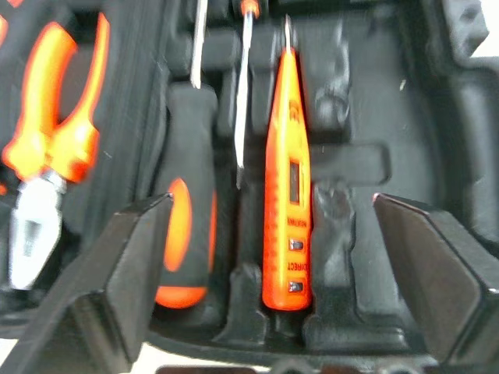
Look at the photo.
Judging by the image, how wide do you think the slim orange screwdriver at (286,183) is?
2 centimeters.

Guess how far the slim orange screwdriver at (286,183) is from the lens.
12 centimeters.

